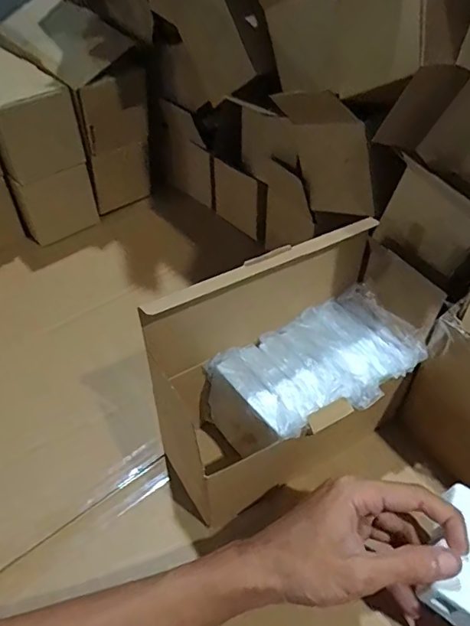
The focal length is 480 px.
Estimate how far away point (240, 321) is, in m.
0.350
